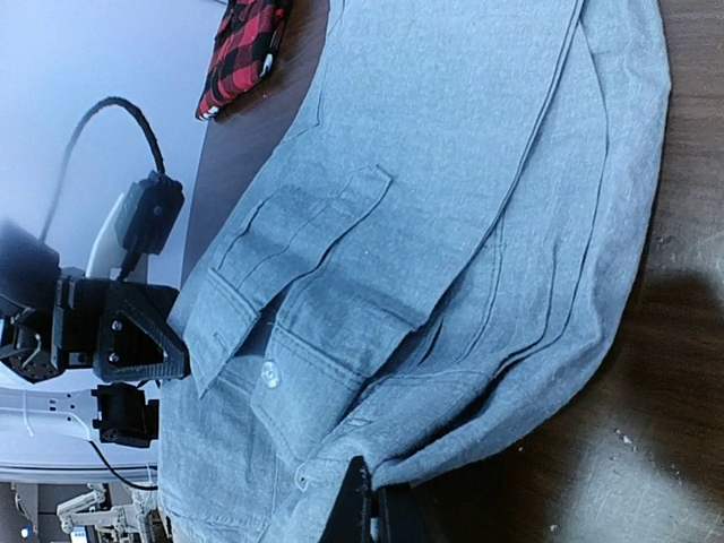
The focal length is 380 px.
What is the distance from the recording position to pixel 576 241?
0.409ft

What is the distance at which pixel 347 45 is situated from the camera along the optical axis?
24.6 centimetres

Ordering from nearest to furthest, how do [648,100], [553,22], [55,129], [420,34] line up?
[648,100]
[553,22]
[420,34]
[55,129]

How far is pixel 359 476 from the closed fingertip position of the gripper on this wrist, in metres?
0.015

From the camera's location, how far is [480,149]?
161 mm

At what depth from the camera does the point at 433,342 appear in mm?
154

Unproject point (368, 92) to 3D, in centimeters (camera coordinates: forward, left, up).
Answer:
(22.3, 0.0, 11.1)

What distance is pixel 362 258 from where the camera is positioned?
18.4 cm

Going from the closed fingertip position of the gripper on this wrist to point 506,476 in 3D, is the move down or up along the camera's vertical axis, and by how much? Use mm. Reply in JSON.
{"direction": "down", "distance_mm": 35}

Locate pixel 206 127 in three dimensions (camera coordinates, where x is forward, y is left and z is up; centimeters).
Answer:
(65.8, 30.9, 27.2)

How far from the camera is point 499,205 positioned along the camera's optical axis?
151mm

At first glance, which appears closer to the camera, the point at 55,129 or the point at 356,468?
the point at 356,468

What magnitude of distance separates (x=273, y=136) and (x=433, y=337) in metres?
0.291

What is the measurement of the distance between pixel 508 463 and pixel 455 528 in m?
0.049

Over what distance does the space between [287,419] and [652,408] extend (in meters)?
0.140

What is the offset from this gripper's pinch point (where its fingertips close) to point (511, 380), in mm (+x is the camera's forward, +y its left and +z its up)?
(27, -47, 17)

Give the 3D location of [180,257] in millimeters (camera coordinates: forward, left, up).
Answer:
(641, 339, 21)

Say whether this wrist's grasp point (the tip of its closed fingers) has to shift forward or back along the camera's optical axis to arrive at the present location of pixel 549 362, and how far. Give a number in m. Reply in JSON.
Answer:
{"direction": "forward", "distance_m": 0.025}

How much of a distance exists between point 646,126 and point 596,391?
0.098 m

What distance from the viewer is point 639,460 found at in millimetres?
101

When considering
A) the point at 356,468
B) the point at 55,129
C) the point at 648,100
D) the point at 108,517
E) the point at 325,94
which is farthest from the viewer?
the point at 108,517

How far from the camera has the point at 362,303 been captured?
6.37 inches

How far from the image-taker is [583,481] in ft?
0.381

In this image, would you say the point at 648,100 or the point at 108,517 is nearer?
the point at 648,100

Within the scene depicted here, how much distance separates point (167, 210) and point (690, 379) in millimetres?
293

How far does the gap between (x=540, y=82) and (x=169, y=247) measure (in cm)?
65.2
